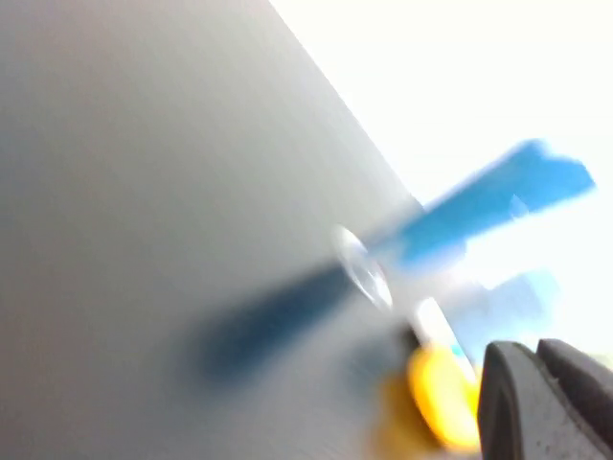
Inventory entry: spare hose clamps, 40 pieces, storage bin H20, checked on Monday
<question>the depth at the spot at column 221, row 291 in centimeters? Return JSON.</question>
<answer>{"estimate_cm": 21}</answer>
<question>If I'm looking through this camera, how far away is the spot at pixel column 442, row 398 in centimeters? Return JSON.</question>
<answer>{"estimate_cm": 29}</answer>
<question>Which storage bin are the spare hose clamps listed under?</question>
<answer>The spare hose clamps are listed under bin H20.</answer>
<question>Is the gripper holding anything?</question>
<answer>No, the visible gripper tips don't appear to be holding anything.</answer>
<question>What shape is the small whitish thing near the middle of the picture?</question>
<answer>A thin oval</answer>
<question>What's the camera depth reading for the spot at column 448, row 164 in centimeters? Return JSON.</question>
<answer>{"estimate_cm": 67}</answer>
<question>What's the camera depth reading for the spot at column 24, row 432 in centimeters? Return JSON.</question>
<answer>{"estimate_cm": 12}</answer>
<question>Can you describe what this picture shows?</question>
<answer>A blurry, tilted view shows a grey surface with blue and yellow-orange objects, a small whitish oval, a very bright background and dark gripper tips in the lower right corner.</answer>
